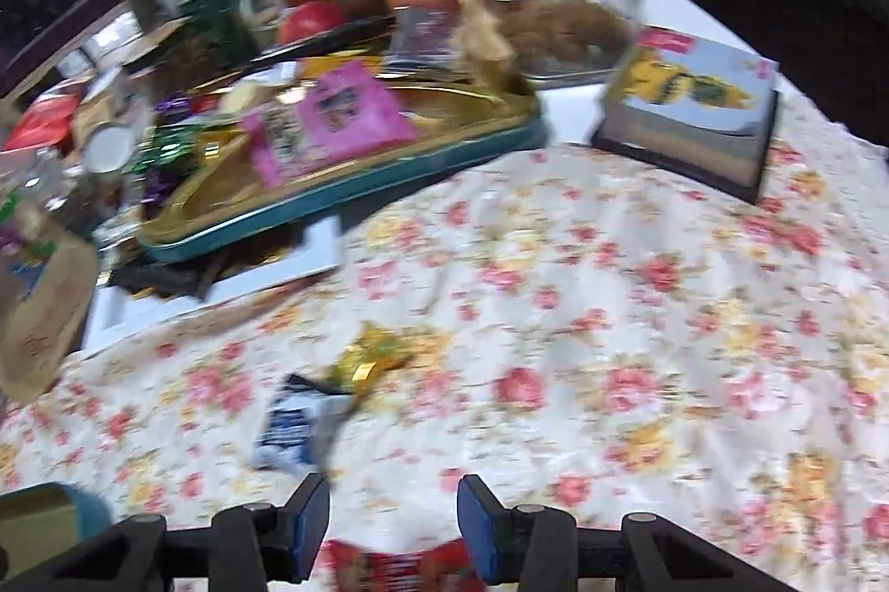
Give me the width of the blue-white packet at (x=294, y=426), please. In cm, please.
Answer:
3.8 cm
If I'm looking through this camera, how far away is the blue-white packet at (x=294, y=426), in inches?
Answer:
Maybe 10.2 in.
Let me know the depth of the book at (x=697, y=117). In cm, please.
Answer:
Close to 25.5 cm.
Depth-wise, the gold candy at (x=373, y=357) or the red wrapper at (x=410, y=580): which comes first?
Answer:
It looks like the red wrapper is nearer.
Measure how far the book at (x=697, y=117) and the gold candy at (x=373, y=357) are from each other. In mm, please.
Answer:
I'd say 256 mm.
